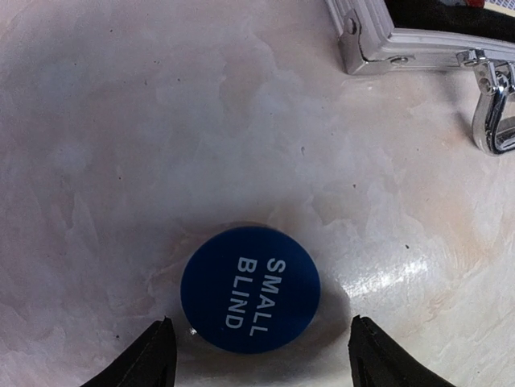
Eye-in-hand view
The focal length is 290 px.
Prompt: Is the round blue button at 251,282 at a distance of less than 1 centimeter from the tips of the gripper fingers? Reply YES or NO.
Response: NO

